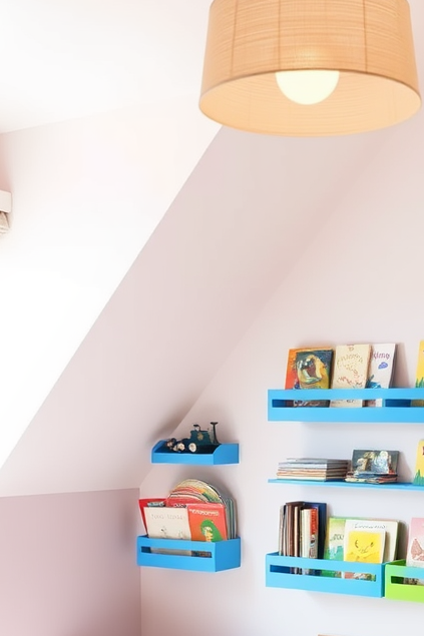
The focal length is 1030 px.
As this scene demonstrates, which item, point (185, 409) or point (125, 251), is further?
point (185, 409)

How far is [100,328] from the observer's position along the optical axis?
350 cm

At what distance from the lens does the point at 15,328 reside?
3.73m

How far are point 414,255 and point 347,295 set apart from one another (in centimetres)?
30

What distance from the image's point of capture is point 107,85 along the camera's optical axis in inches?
132

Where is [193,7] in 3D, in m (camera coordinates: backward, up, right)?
(-2.85, 0.79, -0.04)

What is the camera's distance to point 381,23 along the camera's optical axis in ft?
5.81

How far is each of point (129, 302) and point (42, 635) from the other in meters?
1.32

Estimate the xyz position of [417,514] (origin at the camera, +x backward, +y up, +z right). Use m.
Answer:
(-3.47, -0.67, 0.71)

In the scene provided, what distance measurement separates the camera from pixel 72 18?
2.90 meters

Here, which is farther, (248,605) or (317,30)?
(248,605)

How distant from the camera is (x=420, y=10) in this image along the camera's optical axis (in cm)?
317

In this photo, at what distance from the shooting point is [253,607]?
3894mm

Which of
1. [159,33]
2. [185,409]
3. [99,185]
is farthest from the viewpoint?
[185,409]

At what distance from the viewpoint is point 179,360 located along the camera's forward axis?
12.7ft

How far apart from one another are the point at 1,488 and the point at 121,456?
0.55m

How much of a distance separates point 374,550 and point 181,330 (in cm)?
104

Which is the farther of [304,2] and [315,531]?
[315,531]

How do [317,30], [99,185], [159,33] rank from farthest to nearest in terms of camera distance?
[99,185], [159,33], [317,30]

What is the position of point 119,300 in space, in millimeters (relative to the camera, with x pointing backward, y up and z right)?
(-3473, 48, -297)

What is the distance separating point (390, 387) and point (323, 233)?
0.63 metres

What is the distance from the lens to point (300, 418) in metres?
3.65

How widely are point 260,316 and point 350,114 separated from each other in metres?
1.90
